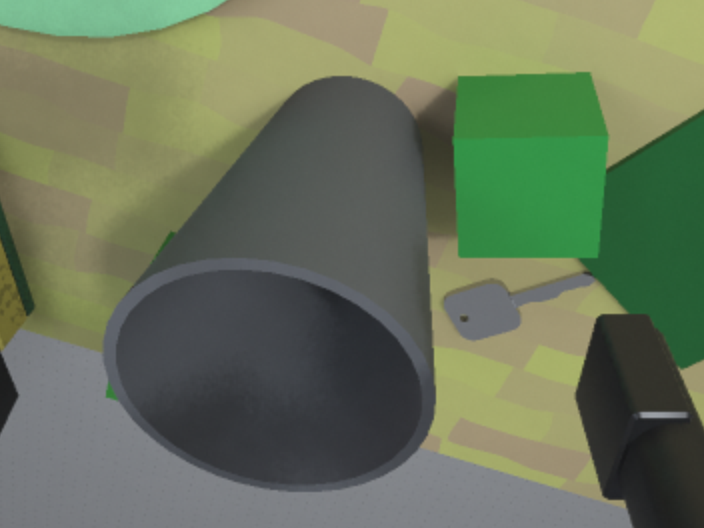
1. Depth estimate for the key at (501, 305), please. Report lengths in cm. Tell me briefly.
From the lens, the key at (501, 305) is about 28 cm away.
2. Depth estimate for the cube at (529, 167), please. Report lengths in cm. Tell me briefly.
From the lens, the cube at (529, 167) is about 20 cm away.
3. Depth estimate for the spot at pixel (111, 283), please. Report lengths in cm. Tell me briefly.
From the lens, the spot at pixel (111, 283) is about 31 cm away.
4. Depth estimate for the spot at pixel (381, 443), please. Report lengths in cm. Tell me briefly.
From the lens, the spot at pixel (381, 443) is about 18 cm away.
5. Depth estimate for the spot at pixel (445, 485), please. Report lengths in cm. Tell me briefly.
From the lens, the spot at pixel (445, 485) is about 160 cm away.
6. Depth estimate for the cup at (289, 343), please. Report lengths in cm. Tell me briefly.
From the lens, the cup at (289, 343) is about 22 cm away.
